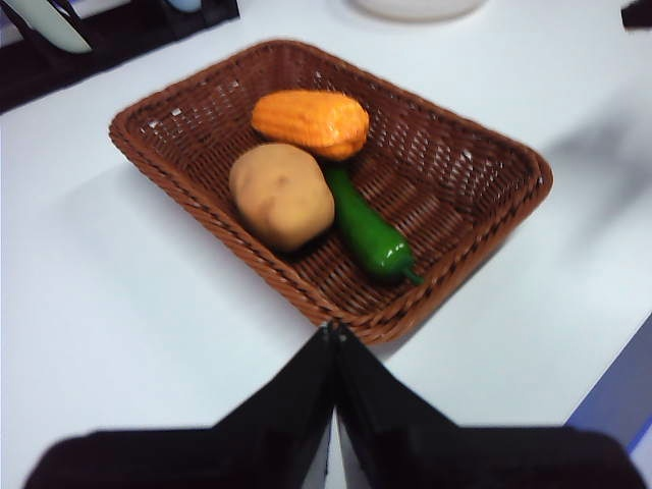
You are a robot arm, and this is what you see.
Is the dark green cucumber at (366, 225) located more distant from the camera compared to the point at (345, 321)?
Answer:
yes
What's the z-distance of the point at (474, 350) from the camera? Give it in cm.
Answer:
around 29.8 centimetres
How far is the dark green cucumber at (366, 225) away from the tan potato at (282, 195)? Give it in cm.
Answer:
around 6.1 centimetres
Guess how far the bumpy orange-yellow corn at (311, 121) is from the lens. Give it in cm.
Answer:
around 33.3 centimetres
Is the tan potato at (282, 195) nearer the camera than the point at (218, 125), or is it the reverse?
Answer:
the tan potato at (282, 195)
